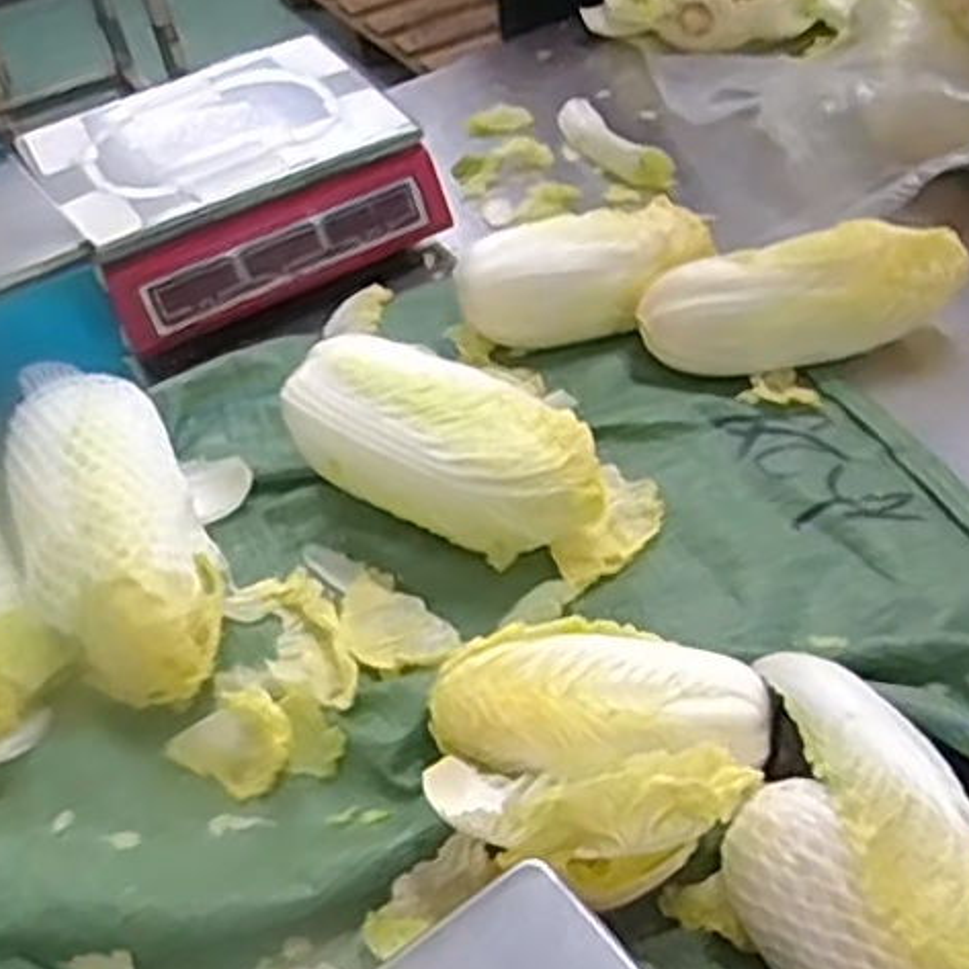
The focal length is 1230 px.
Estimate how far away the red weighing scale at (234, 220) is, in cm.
107.9
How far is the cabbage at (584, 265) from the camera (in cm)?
95.9
